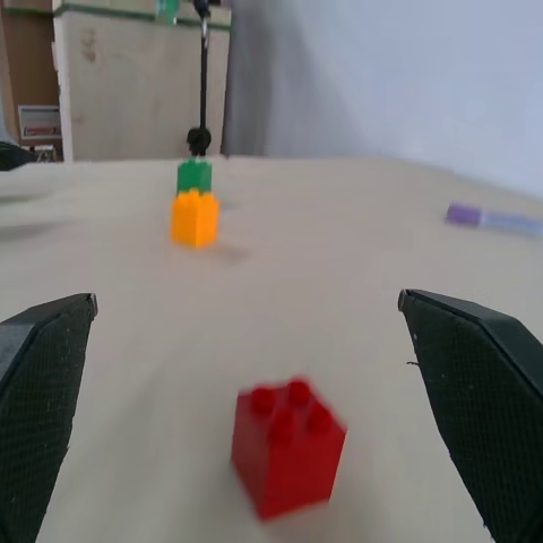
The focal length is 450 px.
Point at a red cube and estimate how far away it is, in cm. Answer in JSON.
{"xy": [287, 447], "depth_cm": 14.5}
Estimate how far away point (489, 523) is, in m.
0.070
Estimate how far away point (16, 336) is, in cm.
7.2
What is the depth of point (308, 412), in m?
0.159
